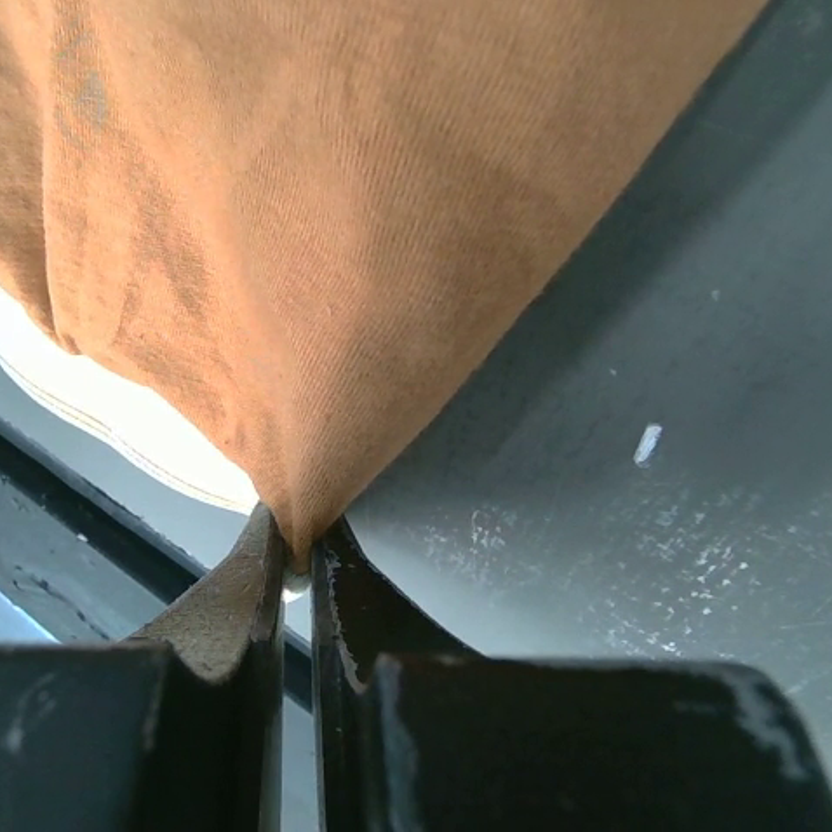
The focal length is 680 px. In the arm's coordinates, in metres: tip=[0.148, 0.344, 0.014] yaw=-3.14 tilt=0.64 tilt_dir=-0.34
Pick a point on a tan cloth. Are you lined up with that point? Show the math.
Tan cloth: at (288, 209)
Where the gripper would land, going straight down: (317, 498)
Offset right in the image ≈ 0.003 m
Offset up in the image ≈ 0.072 m
Image right, in the arm's axes = (cos(yaw), sin(yaw)) = (cos(-3.14), sin(-3.14)) = (-1.000, -0.002)
Image up, in the arm's axes = (-sin(yaw), cos(yaw)) = (0.002, -1.000)
Move = offset right × image right + offset up × image up = 0.003 × (-1.000, -0.002) + 0.072 × (0.002, -1.000) = (-0.003, -0.072) m
Target = tip + move = (0.148, 0.344) + (-0.003, -0.072) = (0.145, 0.272) m
Length of the move = √((-0.003)² + (-0.072)²) = 0.072 m
Lined up (within 0.02 m)? 0.072 ≥ 0.02, so no
